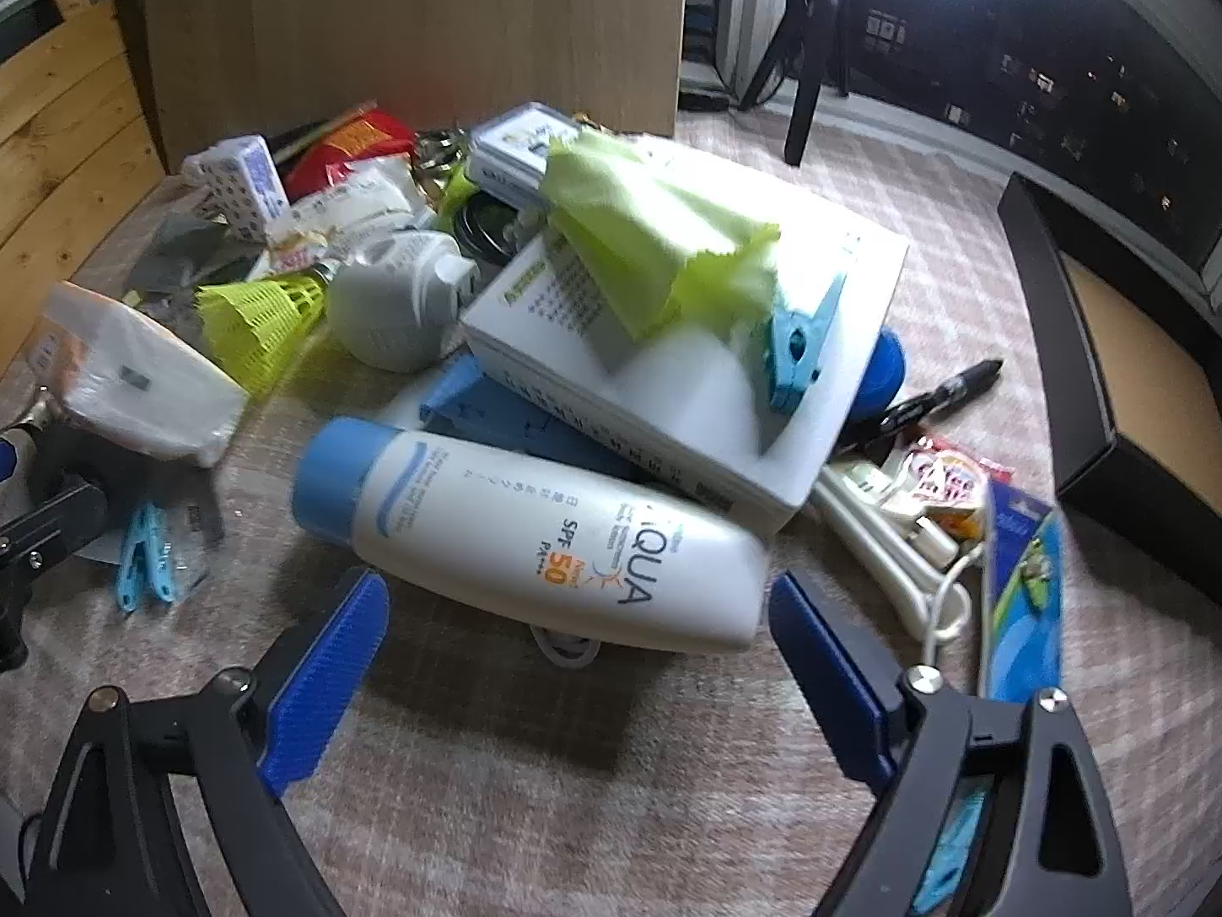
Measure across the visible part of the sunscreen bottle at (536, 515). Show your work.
Real size ≈ 4.4 cm
Endpoints: (509, 617), (551, 461)
Apparent size = √((551 - 509)² + (617 - 461)²) = 162 px
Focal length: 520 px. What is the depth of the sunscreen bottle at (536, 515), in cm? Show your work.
Depth = focal length · real size / apparent size = 520 · 4.4 / 162 = 14.1 cm
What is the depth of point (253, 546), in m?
0.172
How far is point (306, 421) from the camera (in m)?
0.206
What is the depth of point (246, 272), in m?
0.273
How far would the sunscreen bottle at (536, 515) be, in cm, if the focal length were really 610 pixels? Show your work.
Depth = focal length · real size / apparent size = 610 · 4.4 / 162 = 16.6 cm
